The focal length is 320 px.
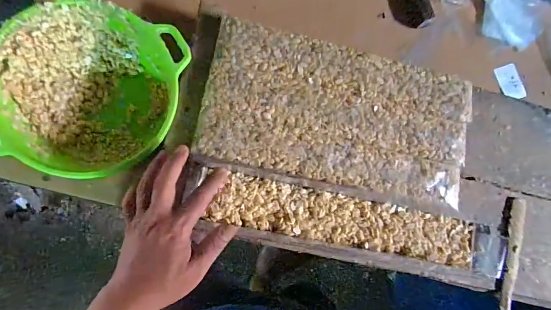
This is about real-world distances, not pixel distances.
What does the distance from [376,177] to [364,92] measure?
11.8cm

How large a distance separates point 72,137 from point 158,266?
0.237m

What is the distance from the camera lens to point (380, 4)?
57.0cm

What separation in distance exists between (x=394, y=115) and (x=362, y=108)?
46 mm

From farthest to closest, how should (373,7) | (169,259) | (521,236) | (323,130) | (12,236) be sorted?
1. (12,236)
2. (373,7)
3. (521,236)
4. (323,130)
5. (169,259)

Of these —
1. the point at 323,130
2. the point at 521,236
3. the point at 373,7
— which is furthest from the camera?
the point at 373,7

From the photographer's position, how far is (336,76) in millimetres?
446

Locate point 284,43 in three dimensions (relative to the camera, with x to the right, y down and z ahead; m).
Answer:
(0.011, -0.148, 0.437)

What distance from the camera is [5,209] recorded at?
47.53 inches

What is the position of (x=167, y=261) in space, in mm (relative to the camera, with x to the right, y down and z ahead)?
(-108, 106, 314)

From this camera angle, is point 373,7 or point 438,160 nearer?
point 438,160

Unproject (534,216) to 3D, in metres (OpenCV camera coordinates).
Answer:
(0.399, 0.096, 0.514)

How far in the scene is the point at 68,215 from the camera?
3.978 feet

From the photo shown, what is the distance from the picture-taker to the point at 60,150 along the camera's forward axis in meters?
0.417

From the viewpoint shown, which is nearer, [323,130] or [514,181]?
[323,130]

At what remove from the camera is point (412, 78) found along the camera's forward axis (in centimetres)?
46.9

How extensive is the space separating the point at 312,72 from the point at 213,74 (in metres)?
0.131

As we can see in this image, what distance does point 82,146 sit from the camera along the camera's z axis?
431 millimetres

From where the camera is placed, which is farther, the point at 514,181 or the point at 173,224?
the point at 514,181

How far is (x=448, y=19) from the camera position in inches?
22.85

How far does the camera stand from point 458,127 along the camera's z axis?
471 millimetres

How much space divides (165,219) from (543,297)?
0.570m

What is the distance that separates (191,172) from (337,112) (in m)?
0.208
